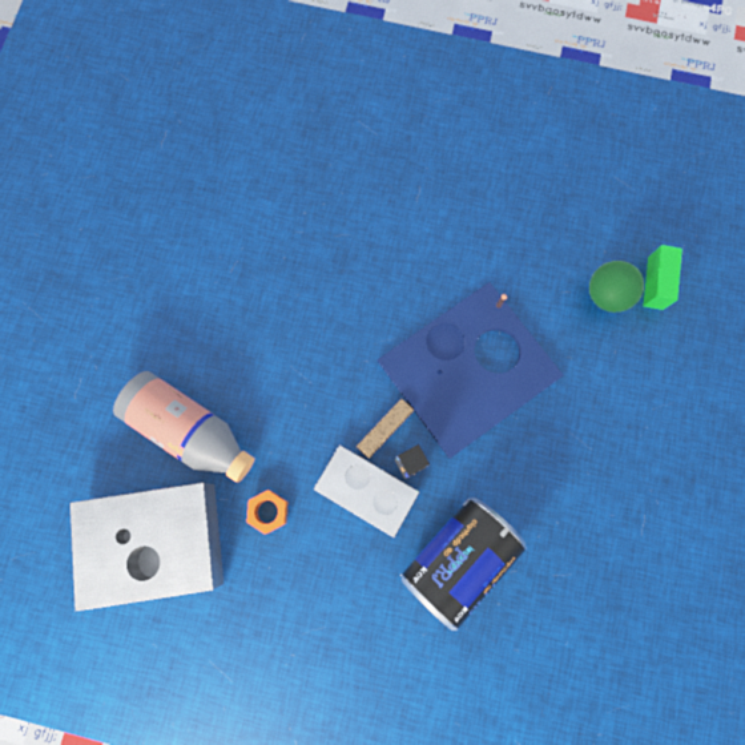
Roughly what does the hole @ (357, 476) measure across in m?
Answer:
about 0.03 meters
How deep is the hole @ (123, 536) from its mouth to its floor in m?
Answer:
about 0.02 meters
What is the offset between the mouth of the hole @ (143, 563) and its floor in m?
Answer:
about 0.03 meters
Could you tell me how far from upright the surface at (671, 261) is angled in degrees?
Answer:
about 90°
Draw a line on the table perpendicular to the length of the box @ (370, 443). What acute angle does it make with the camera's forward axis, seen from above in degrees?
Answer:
about 47°
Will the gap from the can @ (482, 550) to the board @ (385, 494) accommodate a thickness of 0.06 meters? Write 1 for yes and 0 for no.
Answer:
0
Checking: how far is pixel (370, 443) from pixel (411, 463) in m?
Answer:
about 0.07 meters
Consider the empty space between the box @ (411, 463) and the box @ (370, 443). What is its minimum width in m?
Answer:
about 0.02 meters
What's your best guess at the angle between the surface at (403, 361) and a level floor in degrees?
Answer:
about 0°
